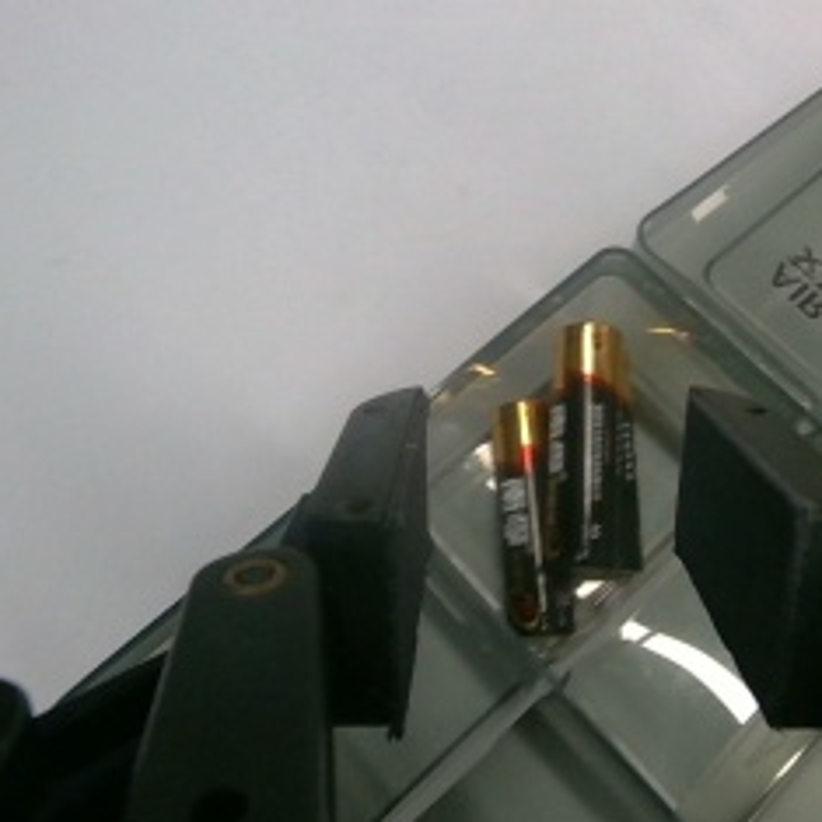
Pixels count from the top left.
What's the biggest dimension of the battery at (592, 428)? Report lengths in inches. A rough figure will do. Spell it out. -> two inches
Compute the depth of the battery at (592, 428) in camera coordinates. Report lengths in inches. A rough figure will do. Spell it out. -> six inches
